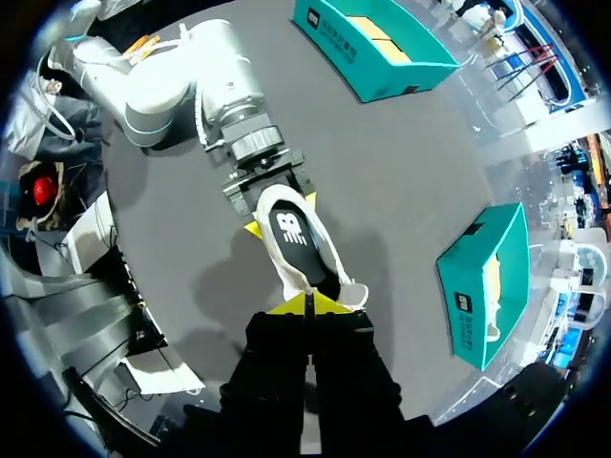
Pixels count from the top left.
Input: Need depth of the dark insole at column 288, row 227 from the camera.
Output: Approx. 31.2 cm
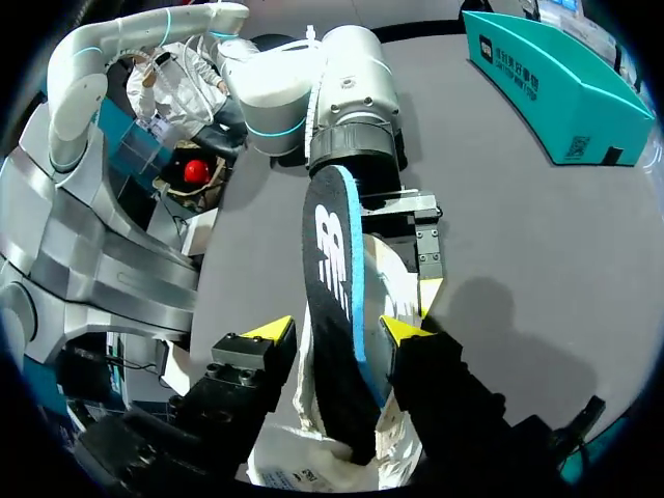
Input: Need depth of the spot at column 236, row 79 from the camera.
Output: Approx. 28.7 cm
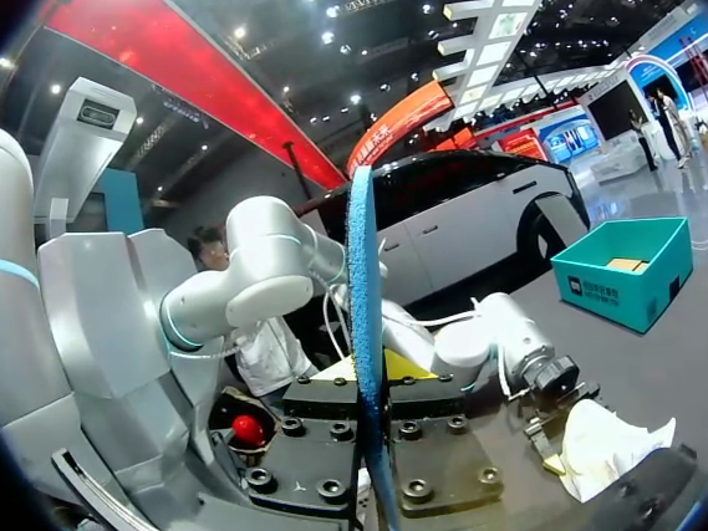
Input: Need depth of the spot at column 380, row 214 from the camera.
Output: Approx. 267.1 cm
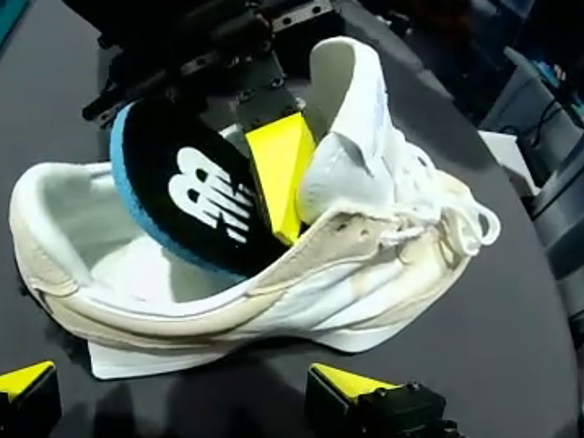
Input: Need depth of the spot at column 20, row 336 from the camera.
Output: Approx. 15.3 cm
